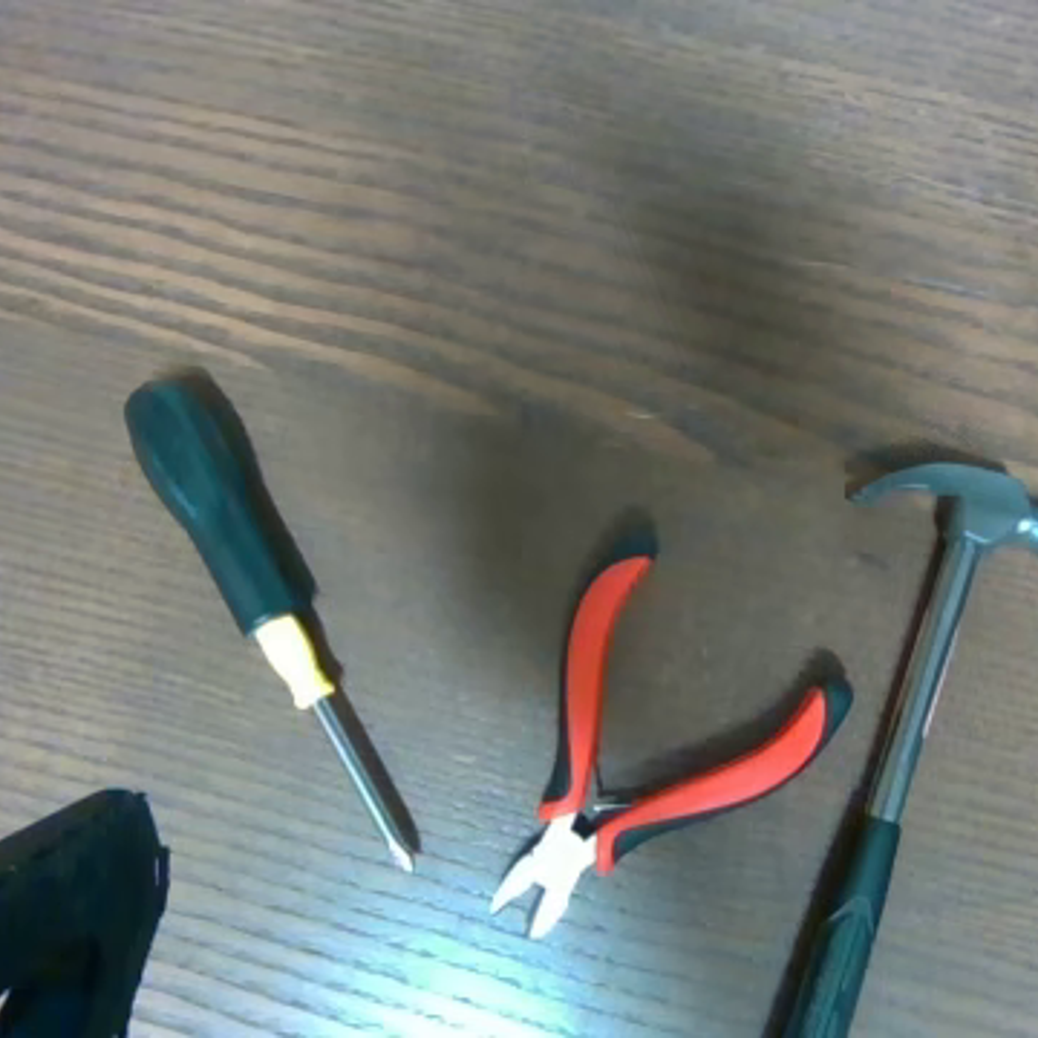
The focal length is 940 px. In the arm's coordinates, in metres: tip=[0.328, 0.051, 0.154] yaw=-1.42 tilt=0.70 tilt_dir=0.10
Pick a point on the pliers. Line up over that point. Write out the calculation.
Pliers: pixel (592, 834)
Spot straight below the gripper: (584, 789)
Gap right in the image ≈ 0.002 m
Gap up in the image ≈ -0.011 m
Image right, in the arm's axes = (cos(yaw), sin(yaw)) = (cos(-1.42), sin(-1.42)) = (0.150, -0.989)
Image up, in the arm's axes = (-sin(yaw), cos(yaw)) = (0.989, 0.150)
Move = gap right * image right + gap up * image up = 0.002 * (0.150, -0.989) + (-0.011) * (0.989, 0.150) = (-0.011, -0.004) m
New position = tip + move = (0.328, 0.051) + (-0.011, -0.004) = (0.317, 0.047) m
Length of the move = sqrt((-0.011)^2 + (-0.004)^2) = 0.012 m
Already lined up (within 0.02 m)? 0.012 < 0.02, so yes
